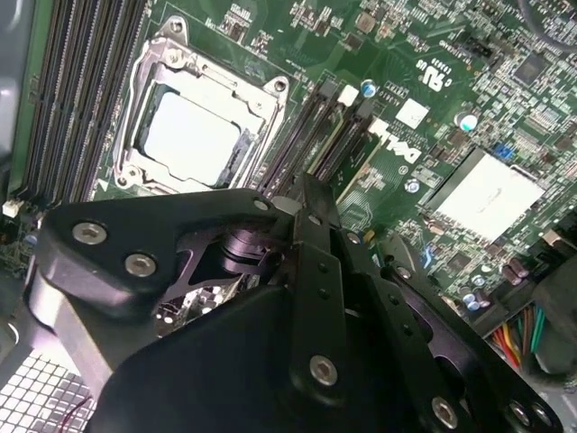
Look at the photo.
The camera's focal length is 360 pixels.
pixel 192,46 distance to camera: 6.8 inches
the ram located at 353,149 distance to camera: 7.3 inches
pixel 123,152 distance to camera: 7.9 inches
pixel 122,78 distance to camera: 7.1 inches
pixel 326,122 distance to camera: 7.3 inches
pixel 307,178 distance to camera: 6.4 inches
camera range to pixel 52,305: 2.8 inches
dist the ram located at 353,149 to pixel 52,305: 5.9 inches
